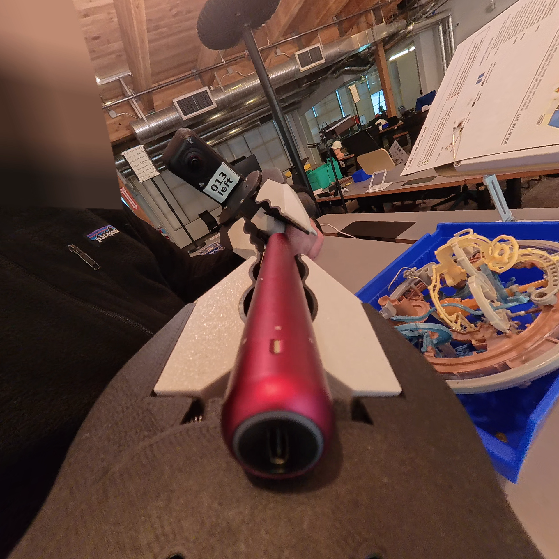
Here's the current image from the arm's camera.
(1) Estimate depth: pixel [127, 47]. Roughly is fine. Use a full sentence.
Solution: Pixel [127, 47] is at a depth of 303 cm.
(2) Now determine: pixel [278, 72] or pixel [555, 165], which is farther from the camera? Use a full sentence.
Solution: Seen from the camera, of pixel [278, 72] and pixel [555, 165] the further one is pixel [278, 72].
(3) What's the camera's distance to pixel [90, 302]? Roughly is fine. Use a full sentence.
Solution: Pixel [90, 302] appears at a camera distance of 26 cm.
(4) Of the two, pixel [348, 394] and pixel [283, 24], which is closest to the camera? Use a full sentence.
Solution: Of pixel [348, 394] and pixel [283, 24], the camera is closer to pixel [348, 394].
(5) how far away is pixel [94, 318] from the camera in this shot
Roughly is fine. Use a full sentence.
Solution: In camera coordinates, pixel [94, 318] has a depth of 25 cm.
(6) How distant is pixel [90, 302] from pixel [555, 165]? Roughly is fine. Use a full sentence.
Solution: Between pixel [555, 165] and pixel [90, 302], the distance is 61 cm.
